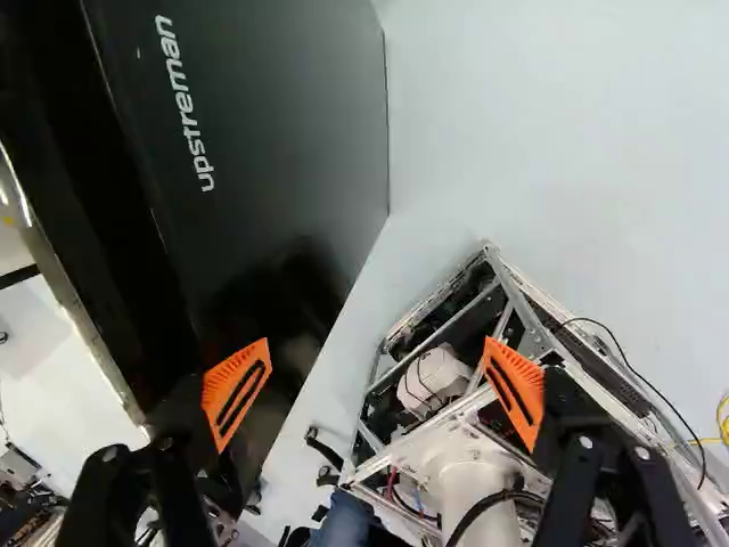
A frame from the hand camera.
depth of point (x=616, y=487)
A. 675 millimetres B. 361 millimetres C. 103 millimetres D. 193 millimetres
C
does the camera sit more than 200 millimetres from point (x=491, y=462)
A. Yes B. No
A
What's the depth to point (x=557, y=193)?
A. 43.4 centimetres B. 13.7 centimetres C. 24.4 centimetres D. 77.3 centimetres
D
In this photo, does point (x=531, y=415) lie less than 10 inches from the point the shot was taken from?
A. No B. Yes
B
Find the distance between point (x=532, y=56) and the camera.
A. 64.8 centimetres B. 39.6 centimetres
A
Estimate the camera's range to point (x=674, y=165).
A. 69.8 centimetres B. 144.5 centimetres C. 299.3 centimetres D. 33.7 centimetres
A
